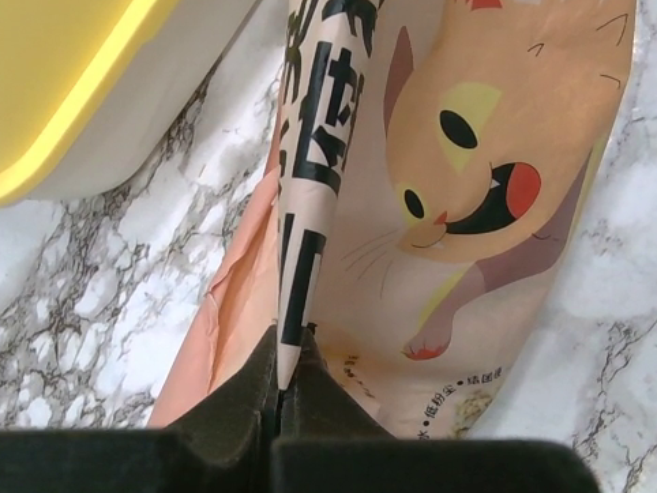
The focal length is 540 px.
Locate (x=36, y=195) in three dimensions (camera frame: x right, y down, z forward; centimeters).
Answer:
(-15.5, -2.7, 27.8)

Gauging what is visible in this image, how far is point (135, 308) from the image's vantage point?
0.323 metres

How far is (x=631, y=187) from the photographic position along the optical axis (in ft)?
0.776

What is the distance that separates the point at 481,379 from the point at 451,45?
111mm

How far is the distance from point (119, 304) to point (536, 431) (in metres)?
0.246

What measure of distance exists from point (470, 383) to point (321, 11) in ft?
0.442

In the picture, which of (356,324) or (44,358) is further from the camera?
(44,358)

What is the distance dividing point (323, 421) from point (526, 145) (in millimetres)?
124

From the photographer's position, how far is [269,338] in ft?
0.428

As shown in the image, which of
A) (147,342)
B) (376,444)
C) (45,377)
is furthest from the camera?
(45,377)

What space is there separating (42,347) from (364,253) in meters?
0.286

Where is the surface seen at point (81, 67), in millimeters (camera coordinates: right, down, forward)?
(-113, -82, 244)

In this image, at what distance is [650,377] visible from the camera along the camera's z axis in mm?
223

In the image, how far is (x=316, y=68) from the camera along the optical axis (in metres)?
0.102

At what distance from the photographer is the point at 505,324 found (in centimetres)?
18.6

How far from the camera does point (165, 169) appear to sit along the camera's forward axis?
33.0 cm

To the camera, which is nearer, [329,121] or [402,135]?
[329,121]

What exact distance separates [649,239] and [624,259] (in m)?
0.013

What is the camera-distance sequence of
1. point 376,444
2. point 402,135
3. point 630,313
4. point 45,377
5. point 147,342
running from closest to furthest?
point 376,444, point 402,135, point 630,313, point 147,342, point 45,377

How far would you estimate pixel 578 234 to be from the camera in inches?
9.48

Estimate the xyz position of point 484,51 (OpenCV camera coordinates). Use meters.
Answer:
(0.046, -0.058, 0.162)

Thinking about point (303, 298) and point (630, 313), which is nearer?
point (303, 298)

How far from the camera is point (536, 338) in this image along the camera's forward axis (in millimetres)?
240
